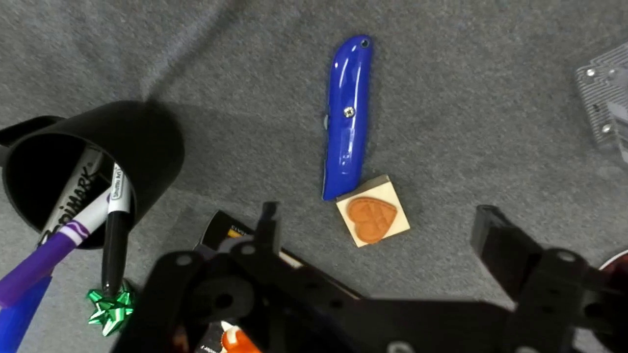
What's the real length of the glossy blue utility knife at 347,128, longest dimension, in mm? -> 134 millimeters
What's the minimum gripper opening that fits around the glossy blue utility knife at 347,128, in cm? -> 3 centimeters
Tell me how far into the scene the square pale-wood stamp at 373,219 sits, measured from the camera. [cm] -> 32 centimeters
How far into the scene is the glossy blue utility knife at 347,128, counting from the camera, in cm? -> 30 centimeters
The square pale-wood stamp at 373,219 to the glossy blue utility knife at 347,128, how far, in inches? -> 3 inches
